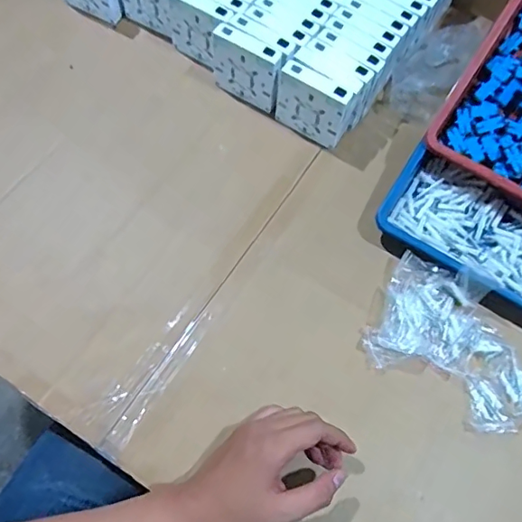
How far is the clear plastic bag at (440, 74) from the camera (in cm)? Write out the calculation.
Edges: (482, 18), (415, 119)
Physical span ≈ 15.5 cm
Span in the image = sqrt((482 - 415)^2 + (119 - 18)^2) = 121 px
Focal length ≈ 500 px
Depth = focal length * physical span / span in the image = 500 * 15.5 / 121 = 64.0 cm
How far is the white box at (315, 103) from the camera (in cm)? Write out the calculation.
Edges: (277, 89), (348, 122)
Physical span ≈ 9.4 cm
Span in the image = sqrt((348 - 277)^2 + (122 - 89)^2) = 78 px
Depth = focal length * physical span / span in the image = 500 * 9.4 / 78 = 60.3 cm
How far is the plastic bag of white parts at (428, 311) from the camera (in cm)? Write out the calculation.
Edges: (431, 263), (380, 369)
Physical span ≈ 12.2 cm
Span in the image = sqrt((431 - 380)^2 + (369 - 263)^2) = 118 px
Depth = focal length * physical span / span in the image = 500 * 12.2 / 118 = 51.7 cm
